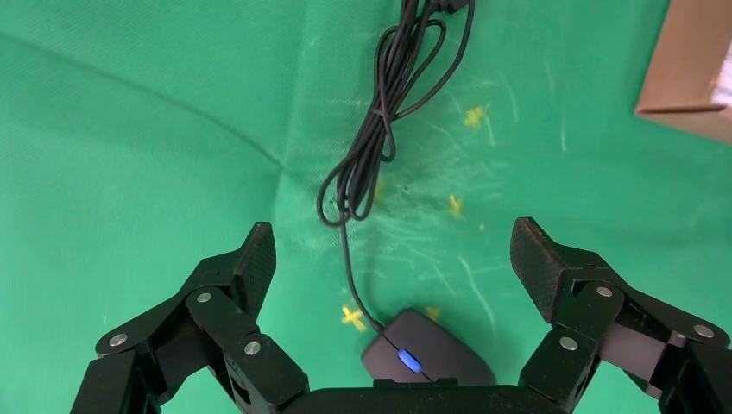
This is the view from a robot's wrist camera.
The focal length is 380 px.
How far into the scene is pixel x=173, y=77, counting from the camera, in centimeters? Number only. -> 19.2
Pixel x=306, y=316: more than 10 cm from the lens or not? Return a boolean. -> true
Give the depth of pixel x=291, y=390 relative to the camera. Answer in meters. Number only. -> 0.071
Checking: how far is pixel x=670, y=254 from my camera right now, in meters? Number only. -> 0.304
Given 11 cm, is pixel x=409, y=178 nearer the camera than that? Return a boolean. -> false
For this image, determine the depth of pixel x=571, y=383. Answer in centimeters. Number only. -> 7.1
